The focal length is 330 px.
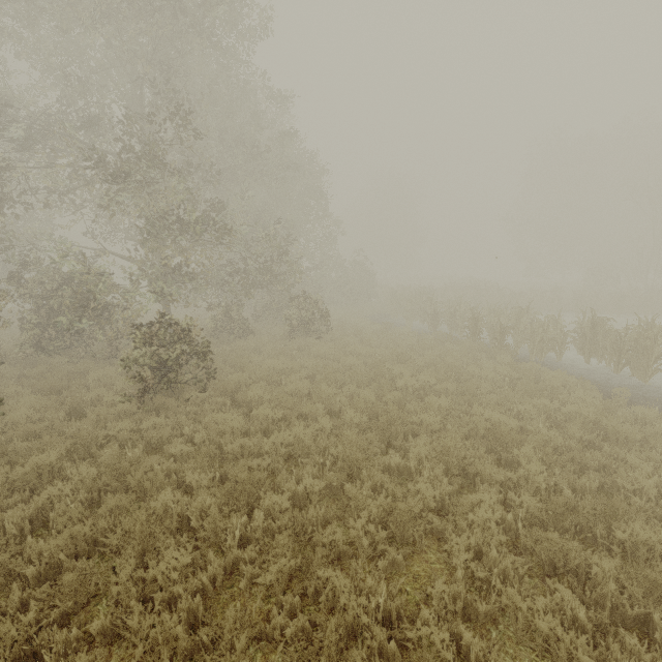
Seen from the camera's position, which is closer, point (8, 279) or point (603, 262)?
point (8, 279)

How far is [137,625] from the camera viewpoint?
3.08 m

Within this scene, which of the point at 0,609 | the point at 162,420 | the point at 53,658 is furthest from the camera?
the point at 162,420

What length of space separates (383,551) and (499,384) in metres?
6.82

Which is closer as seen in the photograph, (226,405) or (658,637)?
(658,637)

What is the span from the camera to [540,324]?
497 inches

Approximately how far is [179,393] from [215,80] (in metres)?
13.5

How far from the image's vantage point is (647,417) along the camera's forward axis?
23.9 ft

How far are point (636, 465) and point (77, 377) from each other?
14176 millimetres

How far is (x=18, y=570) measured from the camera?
3971 millimetres

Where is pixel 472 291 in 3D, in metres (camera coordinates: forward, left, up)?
(27.89, -11.90, 3.36)

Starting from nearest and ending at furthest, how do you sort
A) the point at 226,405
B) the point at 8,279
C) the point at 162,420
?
the point at 162,420, the point at 226,405, the point at 8,279

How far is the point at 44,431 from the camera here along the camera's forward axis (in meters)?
7.15

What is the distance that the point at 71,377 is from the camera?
34.3 ft

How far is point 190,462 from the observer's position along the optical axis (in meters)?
5.94

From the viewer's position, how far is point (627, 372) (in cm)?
1135

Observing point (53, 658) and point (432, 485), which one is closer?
point (53, 658)

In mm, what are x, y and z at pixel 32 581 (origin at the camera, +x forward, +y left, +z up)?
(3963, 3573, -3003)

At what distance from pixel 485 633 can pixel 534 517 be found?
2.01 meters

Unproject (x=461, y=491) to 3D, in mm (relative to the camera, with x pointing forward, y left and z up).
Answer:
(5559, -2197, -2701)

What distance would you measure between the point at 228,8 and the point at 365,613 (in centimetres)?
1660

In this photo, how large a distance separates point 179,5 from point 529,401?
55.6ft

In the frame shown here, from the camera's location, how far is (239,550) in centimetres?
428
